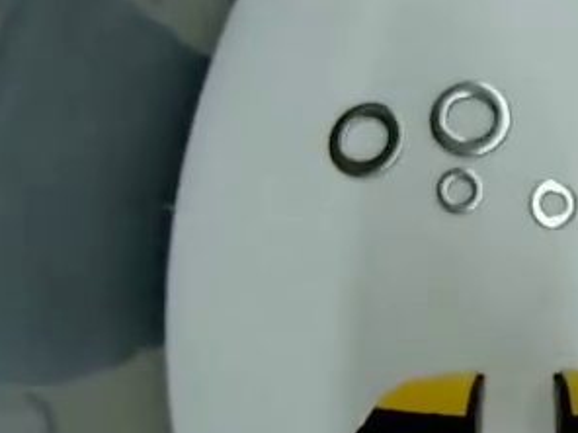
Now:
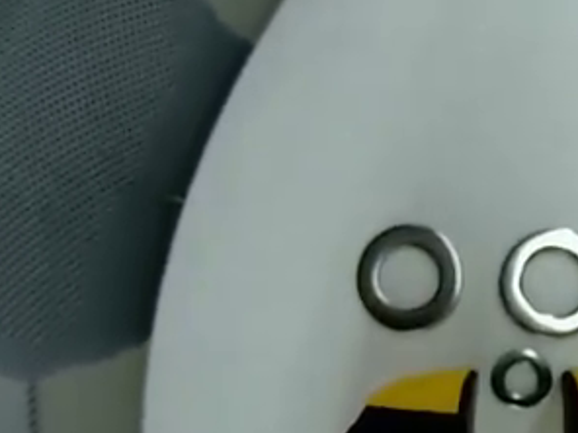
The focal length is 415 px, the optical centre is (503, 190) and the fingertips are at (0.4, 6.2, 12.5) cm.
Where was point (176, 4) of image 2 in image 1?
[143, 32]
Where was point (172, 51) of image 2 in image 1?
[144, 76]
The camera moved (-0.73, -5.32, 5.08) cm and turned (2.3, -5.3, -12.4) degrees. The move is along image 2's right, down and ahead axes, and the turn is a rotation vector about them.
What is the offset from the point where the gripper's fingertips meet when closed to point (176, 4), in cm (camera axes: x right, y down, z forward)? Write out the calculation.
Same point in image 1: (143, 32)
Lens distortion: too large to triangulate
Estimated depth ≈ 14.7 cm
Right of the camera ≈ -16.8 cm
Down from the camera ≈ -9.6 cm
Offset = (right, down, depth) − fingertips = (-16.8, -9.6, 14.7) − (0.4, 6.2, 12.5) = (-17.2, -15.8, 2.2) cm
If I closed now, would that point be between the fingertips? no
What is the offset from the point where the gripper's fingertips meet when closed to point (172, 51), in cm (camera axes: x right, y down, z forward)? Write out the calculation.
Same point in image 1: (144, 76)
Lens distortion: too large to triangulate
Estimated depth ≈ 15.2 cm
Right of the camera ≈ -16.8 cm
Down from the camera ≈ -7.1 cm
Offset = (right, down, depth) − fingertips = (-16.8, -7.1, 15.2) − (0.4, 6.2, 12.5) = (-17.2, -13.3, 2.7) cm
If I closed now, would that point be between the fingertips? no
